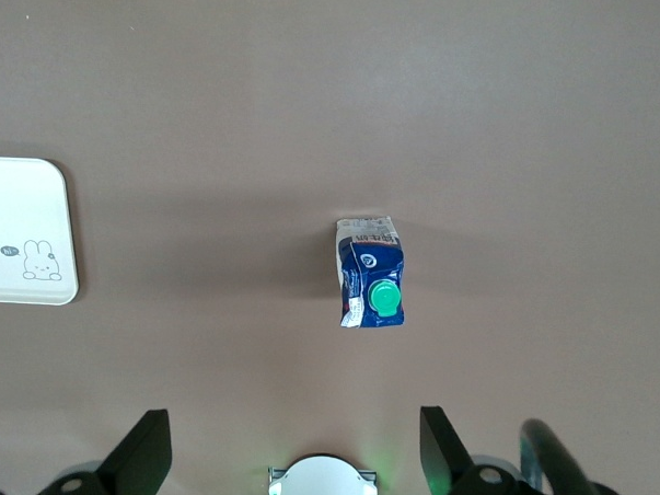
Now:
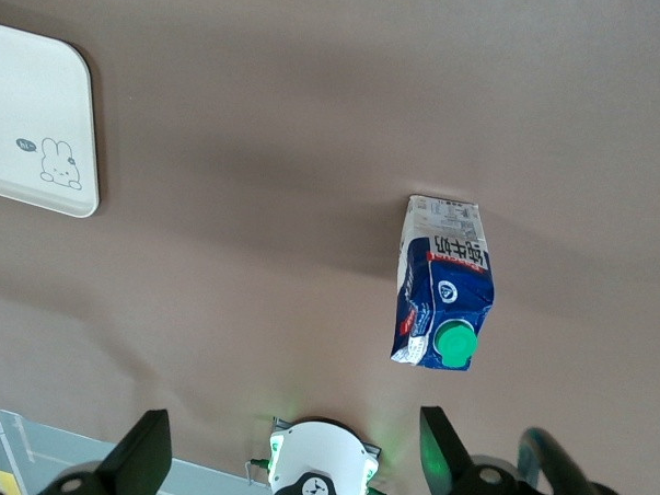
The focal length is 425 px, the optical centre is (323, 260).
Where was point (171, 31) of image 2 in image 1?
[128, 135]
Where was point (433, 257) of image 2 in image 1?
[354, 242]
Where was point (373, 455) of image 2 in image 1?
[370, 481]
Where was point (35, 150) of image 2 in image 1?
[18, 254]
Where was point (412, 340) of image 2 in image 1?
[350, 301]
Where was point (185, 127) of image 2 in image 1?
[147, 206]
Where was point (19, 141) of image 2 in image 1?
[3, 249]
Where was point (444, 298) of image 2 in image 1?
[367, 265]
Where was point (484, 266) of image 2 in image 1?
[394, 243]
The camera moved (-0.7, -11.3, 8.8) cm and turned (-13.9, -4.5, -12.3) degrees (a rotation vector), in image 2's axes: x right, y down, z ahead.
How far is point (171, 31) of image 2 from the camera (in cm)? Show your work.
Same point in image 1: (128, 135)
Lens distortion: small
Corrected for the turn = (128, 135) rotated by (13.9, 4.5, 12.3) degrees = (191, -22)
Shift in y = -22 − 31 = -53 px
Pixels from centre = -22 − 260 = -282 px
Depth = (focal length × move down − pixels from centre × move ahead) / shift = (425 × (-11.3) − (-282) × 8.8) / (-53) = (-4802.5 − (-2481.6)) / (-53) = -2320.9 / (-53) = 43.8 cm
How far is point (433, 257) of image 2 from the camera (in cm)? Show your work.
Same point in image 1: (354, 242)
Lens distortion: small
Corrected for the turn = (354, 242) rotated by (13.9, 4.5, 12.3) degrees = (404, 147)
Shift in y = 147 − 257 = -110 px
Pixels from centre = 147 − 260 = -113 px
Depth = (focal length × move down − pixels from centre × move ahead) / shift = (425 × (-11.3) − (-113) × 8.8) / (-110) = (-4802.5 − (-994.4)) / (-110) = -3808.1 / (-110) = 34.6 cm
